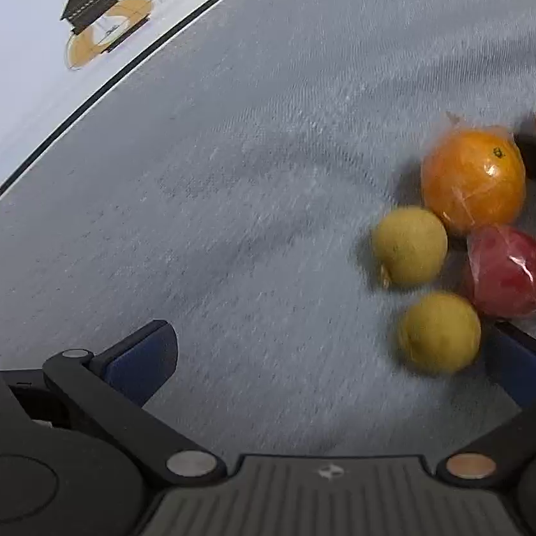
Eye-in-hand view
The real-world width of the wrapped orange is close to 3.8 cm.
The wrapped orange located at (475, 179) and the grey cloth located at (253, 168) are 8.5 cm apart.
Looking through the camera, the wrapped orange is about 14.9 cm away.
